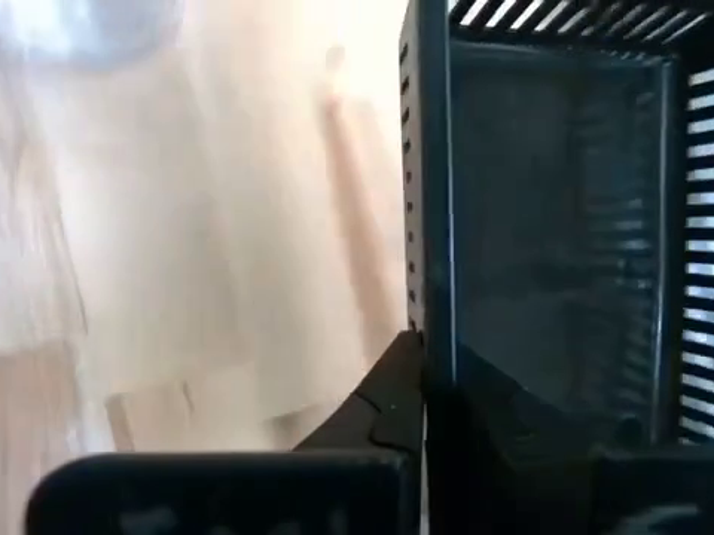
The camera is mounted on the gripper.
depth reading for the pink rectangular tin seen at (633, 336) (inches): not visible
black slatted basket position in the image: (612, 223)
